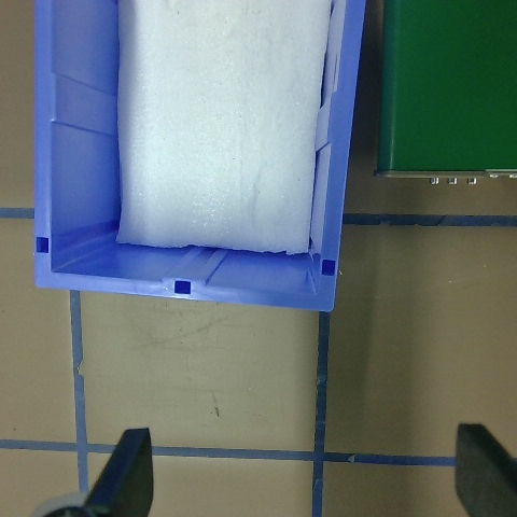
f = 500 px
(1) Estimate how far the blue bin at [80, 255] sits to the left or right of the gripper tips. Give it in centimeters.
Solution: 14.8 cm left, roughly.
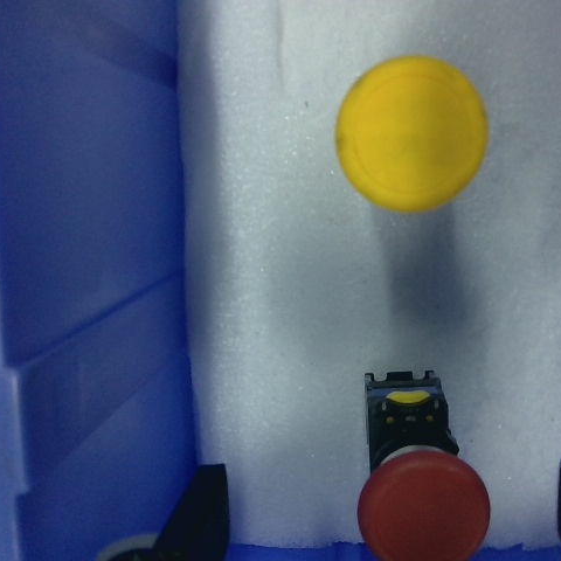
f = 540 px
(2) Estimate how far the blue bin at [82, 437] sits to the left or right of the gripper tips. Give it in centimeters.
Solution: 8.5 cm left, roughly.
